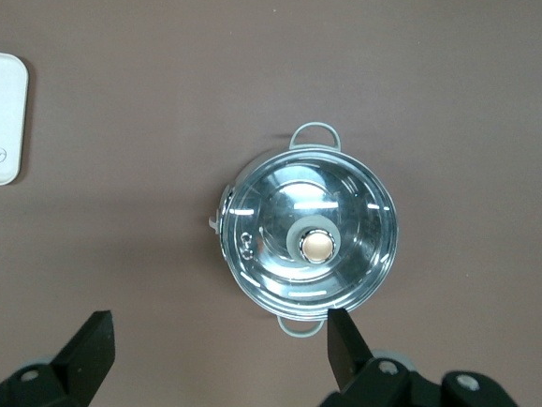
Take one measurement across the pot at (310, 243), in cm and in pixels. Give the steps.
Actual size ≈ 24.0 cm
Opposite edges: (239, 286), (376, 178)
Apparent size = √((376 - 239)² + (286 - 178)²) = 174 px
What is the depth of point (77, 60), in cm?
60.6
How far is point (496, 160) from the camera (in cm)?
61.8
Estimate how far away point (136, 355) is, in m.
0.651
